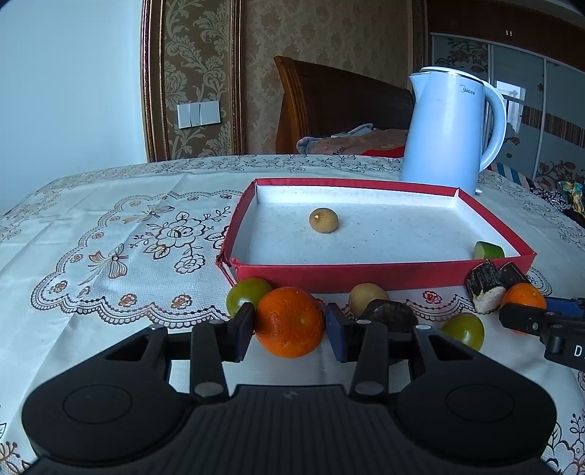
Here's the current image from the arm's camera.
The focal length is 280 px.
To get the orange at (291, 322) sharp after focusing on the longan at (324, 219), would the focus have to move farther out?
no
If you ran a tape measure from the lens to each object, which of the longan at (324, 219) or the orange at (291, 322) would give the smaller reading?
the orange
